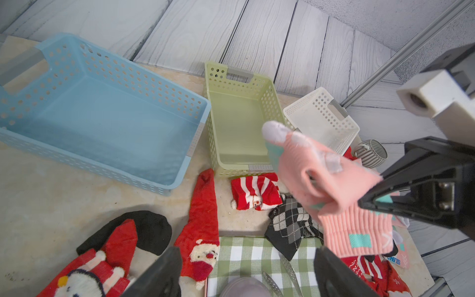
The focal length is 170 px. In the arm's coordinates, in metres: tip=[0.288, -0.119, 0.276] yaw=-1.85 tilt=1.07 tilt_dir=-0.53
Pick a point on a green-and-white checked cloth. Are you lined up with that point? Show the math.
Green-and-white checked cloth: pixel (248, 256)
Where the gripper would land if lowered vertically: (185, 261)
Offset right in the image ≈ 0.120 m
Offset up in the image ≈ 0.008 m
Image right, in the arm's axes = (cos(yaw), sin(yaw)) = (cos(-1.85), sin(-1.85)) = (-0.276, -0.961)
Image up, in the arm's axes = (-sin(yaw), cos(yaw)) = (0.961, -0.276)
Move = offset right × image right + offset up × image up = 0.120 × (-0.276, -0.961) + 0.008 × (0.961, -0.276) = (-0.025, -0.118) m
Goal = tip + move = (0.288, -0.119) + (-0.025, -0.118) = (0.263, -0.237) m
Length of the move = √((-0.025)² + (-0.118)²) = 0.121 m
Lined up (within 0.02 m)? 0.121 ≥ 0.02, so no
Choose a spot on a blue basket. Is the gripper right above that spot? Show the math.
Blue basket: pixel (101, 115)
Where the gripper would land if lowered vertically: (185, 261)
Offset right in the image ≈ -0.213 m
Offset up in the image ≈ 0.245 m
Image right, in the arm's axes = (cos(yaw), sin(yaw)) = (cos(-1.85), sin(-1.85)) = (-0.276, -0.961)
Image up, in the arm's axes = (-sin(yaw), cos(yaw)) = (0.961, -0.276)
Move = offset right × image right + offset up × image up = -0.213 × (-0.276, -0.961) + 0.245 × (0.961, -0.276) = (0.294, 0.137) m
Goal = tip + move = (0.288, -0.119) + (0.294, 0.137) = (0.582, 0.018) m
Length of the move = √(0.294² + 0.137²) = 0.324 m
Lined up (within 0.02 m)? 0.324 ≥ 0.02, so no
